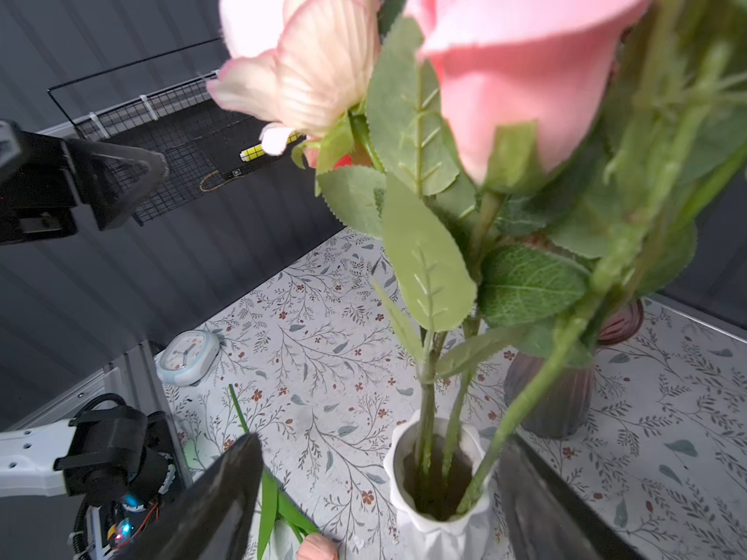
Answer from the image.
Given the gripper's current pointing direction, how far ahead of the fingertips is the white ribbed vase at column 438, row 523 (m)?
Estimated 0.040 metres.
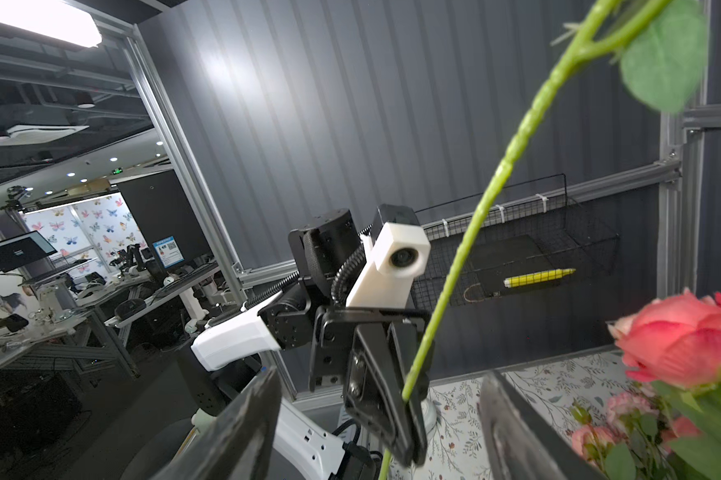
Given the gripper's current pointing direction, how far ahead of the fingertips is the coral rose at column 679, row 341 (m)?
Estimated 0.066 metres.
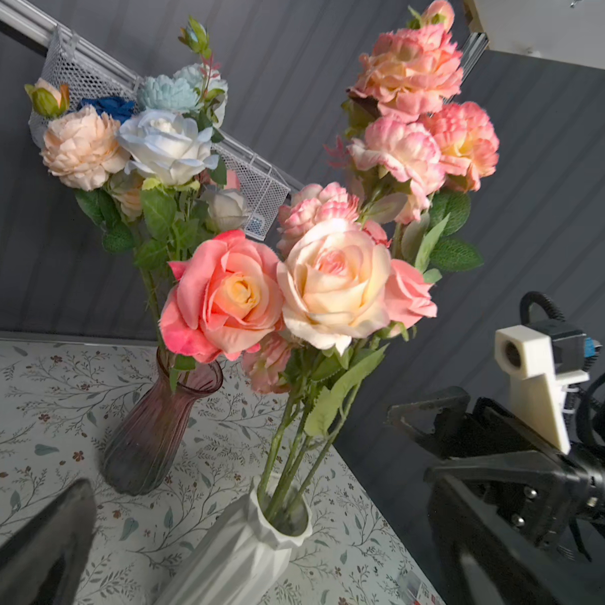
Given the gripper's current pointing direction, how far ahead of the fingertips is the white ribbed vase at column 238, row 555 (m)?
Estimated 0.123 metres.
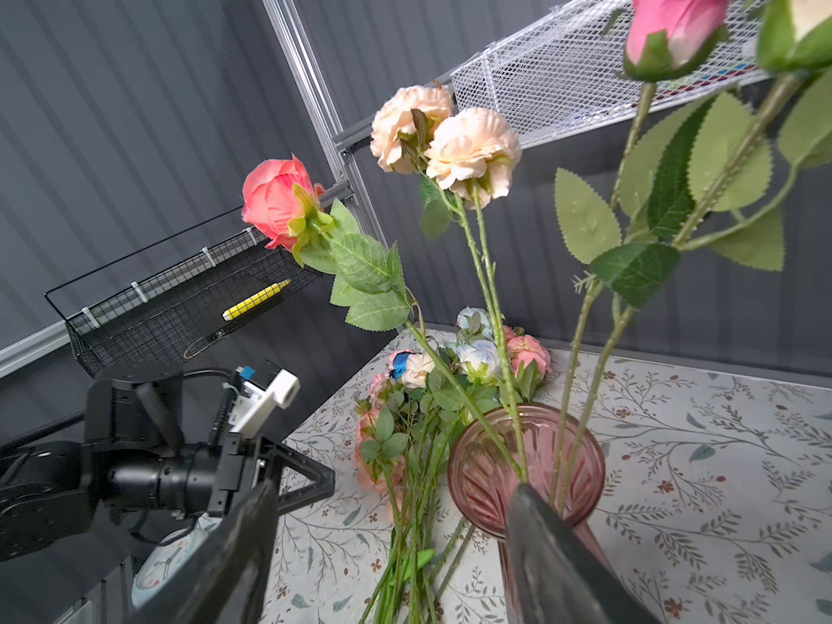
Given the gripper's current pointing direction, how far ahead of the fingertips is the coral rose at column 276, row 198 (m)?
Estimated 0.227 metres.
